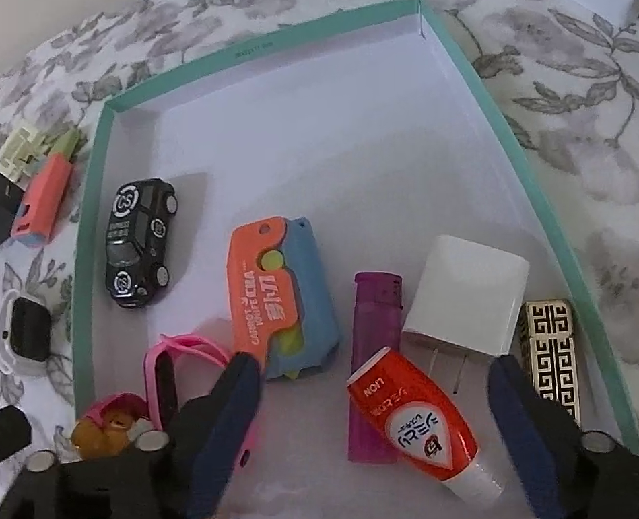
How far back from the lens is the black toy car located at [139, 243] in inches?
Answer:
7.9
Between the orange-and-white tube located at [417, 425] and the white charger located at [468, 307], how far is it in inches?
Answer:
1.9
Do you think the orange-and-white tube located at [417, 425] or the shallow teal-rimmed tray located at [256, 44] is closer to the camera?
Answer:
orange-and-white tube
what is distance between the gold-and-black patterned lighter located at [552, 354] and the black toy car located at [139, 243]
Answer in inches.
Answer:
7.9
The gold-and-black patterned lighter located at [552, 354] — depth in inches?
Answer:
5.6
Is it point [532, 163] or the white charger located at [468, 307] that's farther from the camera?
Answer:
point [532, 163]
